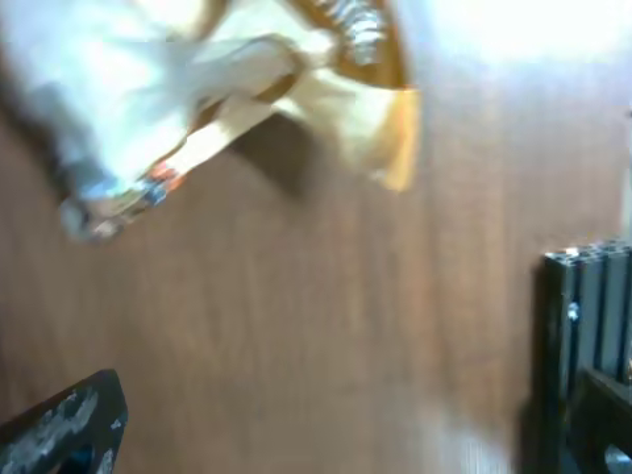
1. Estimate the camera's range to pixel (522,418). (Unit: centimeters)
31.3 centimetres
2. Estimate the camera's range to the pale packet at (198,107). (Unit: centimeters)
19.3 centimetres
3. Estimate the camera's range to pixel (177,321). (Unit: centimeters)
25.3 centimetres
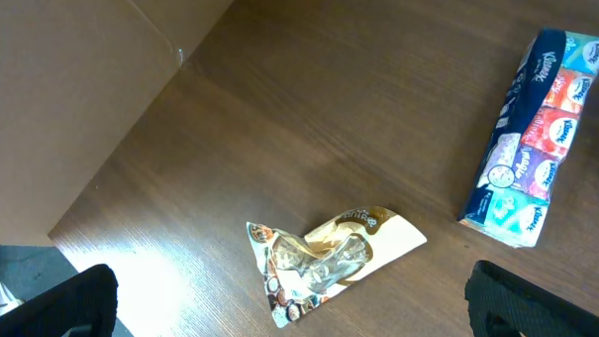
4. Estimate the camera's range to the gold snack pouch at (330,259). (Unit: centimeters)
39.0 centimetres
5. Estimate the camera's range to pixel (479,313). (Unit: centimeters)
8.8 centimetres
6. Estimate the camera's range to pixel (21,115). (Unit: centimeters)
42.7 centimetres
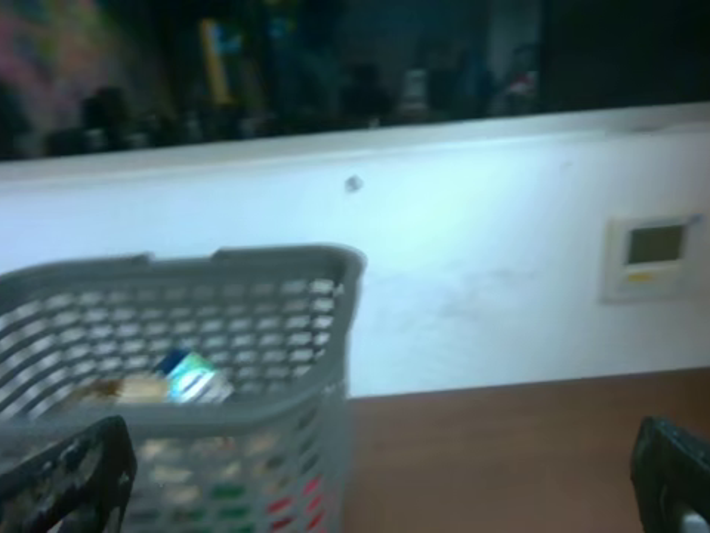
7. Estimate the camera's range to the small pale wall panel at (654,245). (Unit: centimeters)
63.3 centimetres
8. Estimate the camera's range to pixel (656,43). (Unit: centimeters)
58.6 centimetres
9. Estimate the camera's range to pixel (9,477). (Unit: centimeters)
7.0 centimetres
